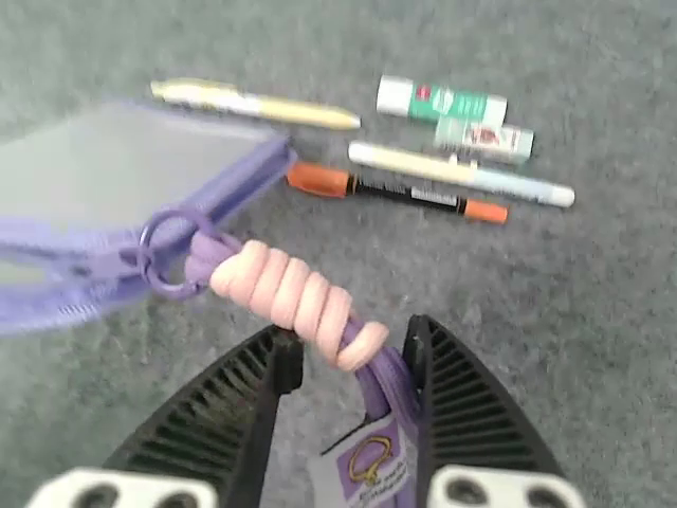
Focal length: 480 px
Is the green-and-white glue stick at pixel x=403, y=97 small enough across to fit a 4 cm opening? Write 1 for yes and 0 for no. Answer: 1
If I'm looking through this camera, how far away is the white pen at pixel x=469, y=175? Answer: 0.293 m or so.
